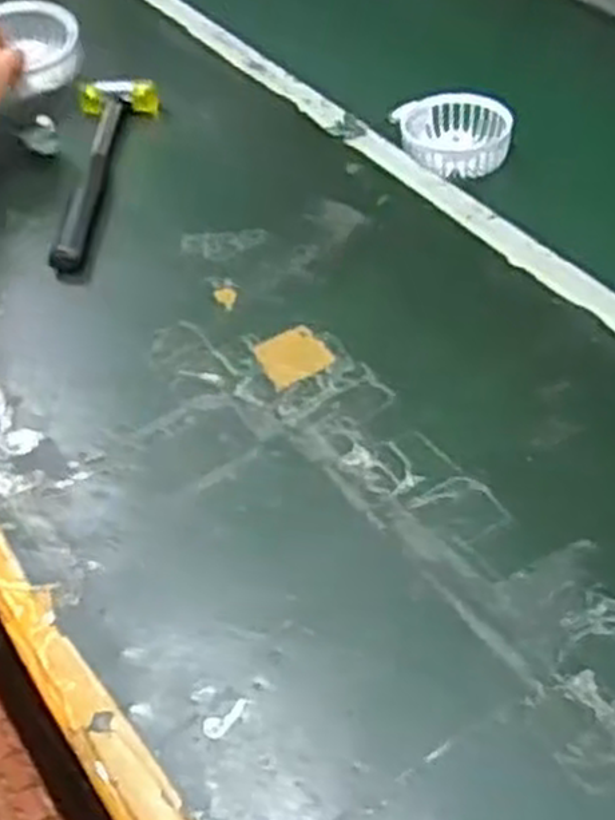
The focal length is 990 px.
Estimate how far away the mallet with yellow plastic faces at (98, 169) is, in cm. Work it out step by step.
Endpoints: (118, 80), (79, 276)
Real span ≈ 15.5 cm
Span in pixels = √((118 − 79)² + (276 − 80)²) = 200 px
Distance from the camera = focal length × real span ÷ span in pixels = 990 × 15.5 ÷ 200 = 76.7 cm
